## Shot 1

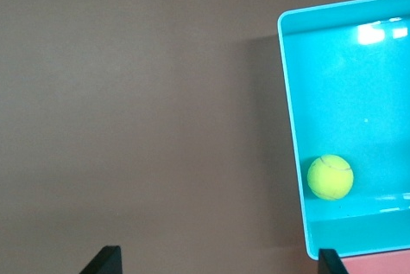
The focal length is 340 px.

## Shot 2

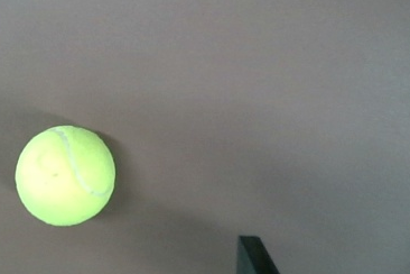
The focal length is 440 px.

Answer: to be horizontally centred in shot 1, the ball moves left.
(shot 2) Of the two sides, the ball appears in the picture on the left.
